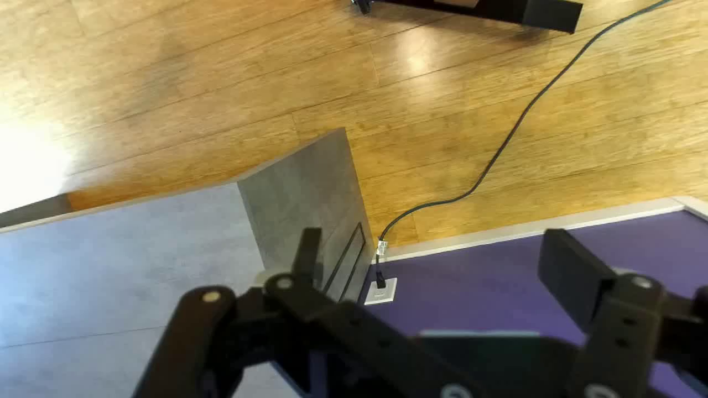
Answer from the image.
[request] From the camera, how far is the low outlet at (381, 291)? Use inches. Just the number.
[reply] 43.5
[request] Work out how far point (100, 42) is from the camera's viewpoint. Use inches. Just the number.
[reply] 51.8
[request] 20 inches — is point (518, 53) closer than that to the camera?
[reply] no
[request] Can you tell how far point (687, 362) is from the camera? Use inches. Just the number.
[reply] 4.5
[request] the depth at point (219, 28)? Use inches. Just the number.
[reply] 48.2
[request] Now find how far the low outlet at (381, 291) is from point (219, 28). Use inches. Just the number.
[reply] 36.0
